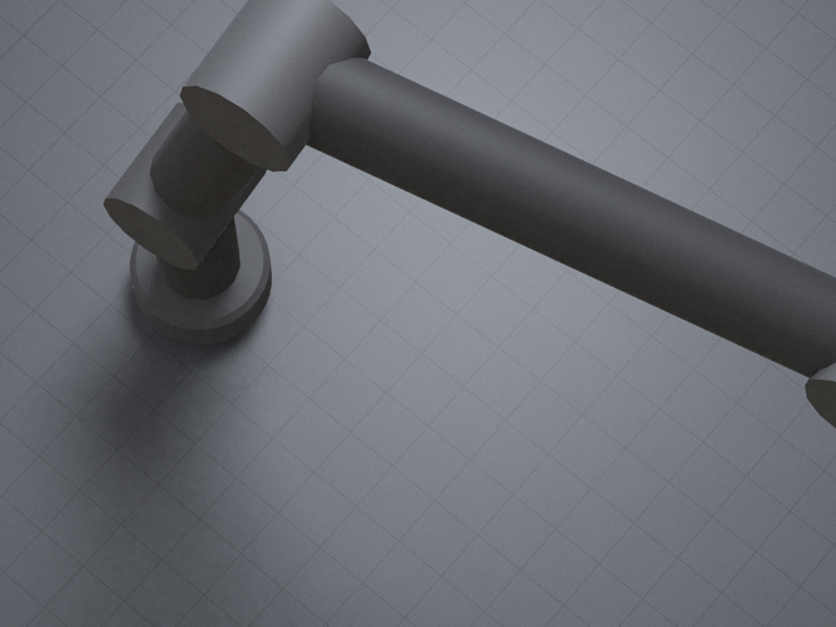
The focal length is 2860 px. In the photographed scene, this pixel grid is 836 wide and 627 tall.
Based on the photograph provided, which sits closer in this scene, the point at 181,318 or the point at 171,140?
the point at 171,140

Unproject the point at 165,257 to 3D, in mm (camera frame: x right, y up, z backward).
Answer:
(-150, 33, -1696)

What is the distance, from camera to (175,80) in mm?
1879

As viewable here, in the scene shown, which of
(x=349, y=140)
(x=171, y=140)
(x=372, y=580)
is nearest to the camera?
(x=349, y=140)

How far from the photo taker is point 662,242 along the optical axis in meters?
1.426

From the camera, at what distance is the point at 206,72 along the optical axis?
1415mm

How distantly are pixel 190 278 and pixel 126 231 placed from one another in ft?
0.235

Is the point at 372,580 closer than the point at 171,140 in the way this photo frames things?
No

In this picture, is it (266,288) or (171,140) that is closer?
(171,140)

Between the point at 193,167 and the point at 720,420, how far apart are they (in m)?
0.419

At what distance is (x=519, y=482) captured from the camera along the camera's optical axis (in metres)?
1.783

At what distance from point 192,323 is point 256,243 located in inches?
2.61

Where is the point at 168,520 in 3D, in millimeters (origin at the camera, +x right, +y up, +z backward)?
(-155, -128, -1773)

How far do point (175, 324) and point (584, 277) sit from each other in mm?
265

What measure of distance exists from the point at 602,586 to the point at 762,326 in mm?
370

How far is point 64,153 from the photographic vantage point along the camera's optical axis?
6.105 ft

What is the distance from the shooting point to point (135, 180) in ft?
5.431

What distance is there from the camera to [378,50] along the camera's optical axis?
188.8cm

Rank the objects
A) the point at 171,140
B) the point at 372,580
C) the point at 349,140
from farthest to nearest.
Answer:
the point at 372,580 > the point at 171,140 > the point at 349,140

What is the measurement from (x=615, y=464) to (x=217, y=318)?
10.44 inches

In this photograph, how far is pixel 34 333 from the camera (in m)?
1.816

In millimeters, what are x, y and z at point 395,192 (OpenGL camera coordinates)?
(-15, 79, -1852)

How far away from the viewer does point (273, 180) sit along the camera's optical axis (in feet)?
6.084
